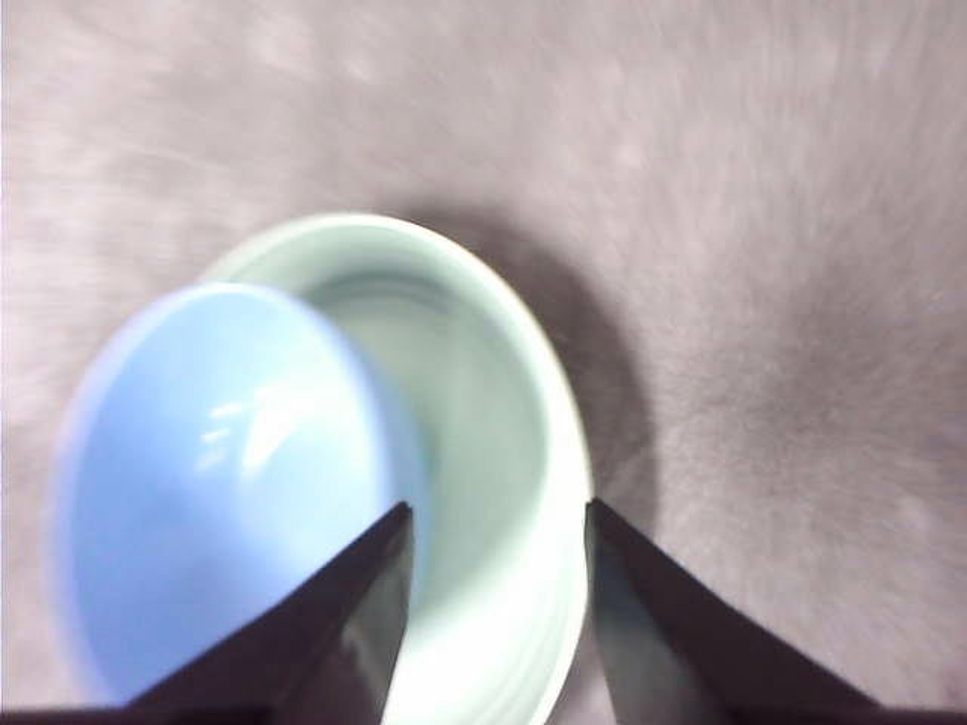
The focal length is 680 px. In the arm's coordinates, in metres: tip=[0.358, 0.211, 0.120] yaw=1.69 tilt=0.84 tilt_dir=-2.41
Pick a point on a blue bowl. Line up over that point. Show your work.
Blue bowl: at (236, 441)
Spot straight below the gripper: (661, 539)
Offset right in the picture ≈ -0.143 m
Offset up in the picture ≈ 0.033 m
Picture right, in the arm's axes = (cos(yaw), sin(yaw)) = (cos(1.69), sin(1.69)) = (-0.119, 0.993)
Picture up, in the arm's axes = (-sin(yaw), cos(yaw)) = (-0.993, -0.119)
Move = offset right × picture right + offset up × picture up = -0.143 × (-0.119, 0.993) + 0.033 × (-0.993, -0.119) = (-0.016, -0.146) m
Goal = tip + move = (0.358, 0.211) + (-0.016, -0.146) = (0.342, 0.065) m
Distance to move = √((-0.016)² + (-0.146)²) = 0.147 m
Lined up before the move (within 0.02 m)? 0.147 ≥ 0.02, so no
